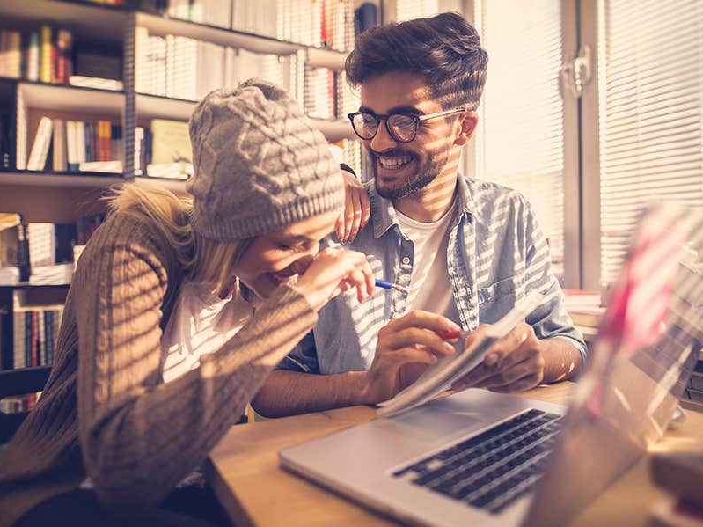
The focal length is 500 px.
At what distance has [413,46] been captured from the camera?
1282 mm

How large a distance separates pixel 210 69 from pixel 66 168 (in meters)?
0.79

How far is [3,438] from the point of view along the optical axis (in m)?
1.00

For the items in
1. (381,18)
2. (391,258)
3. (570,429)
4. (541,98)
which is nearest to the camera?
(570,429)

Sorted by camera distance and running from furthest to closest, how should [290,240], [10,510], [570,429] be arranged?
[290,240] > [10,510] > [570,429]

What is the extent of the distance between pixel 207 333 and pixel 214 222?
0.93 ft

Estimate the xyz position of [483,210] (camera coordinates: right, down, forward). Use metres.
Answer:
(0.36, -0.15, 1.38)

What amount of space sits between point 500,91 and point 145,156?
1.76 m

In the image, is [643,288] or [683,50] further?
[683,50]

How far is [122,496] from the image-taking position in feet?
1.94

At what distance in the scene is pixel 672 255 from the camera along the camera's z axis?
1.37 feet

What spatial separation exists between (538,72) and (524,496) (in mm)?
2256

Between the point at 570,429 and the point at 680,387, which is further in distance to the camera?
the point at 680,387

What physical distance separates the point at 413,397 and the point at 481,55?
1.10 metres

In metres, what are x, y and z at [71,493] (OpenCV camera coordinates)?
(-0.40, 0.33, 0.71)

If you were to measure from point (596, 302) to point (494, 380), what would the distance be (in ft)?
3.40

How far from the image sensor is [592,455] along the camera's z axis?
41cm

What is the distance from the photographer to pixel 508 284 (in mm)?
1309

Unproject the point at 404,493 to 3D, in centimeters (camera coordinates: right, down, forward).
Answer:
(5, 22, 48)

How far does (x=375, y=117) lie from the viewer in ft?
4.35

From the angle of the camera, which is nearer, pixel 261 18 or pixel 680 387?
pixel 680 387

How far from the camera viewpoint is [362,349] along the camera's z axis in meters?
1.20

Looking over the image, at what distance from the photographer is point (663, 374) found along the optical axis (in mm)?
540
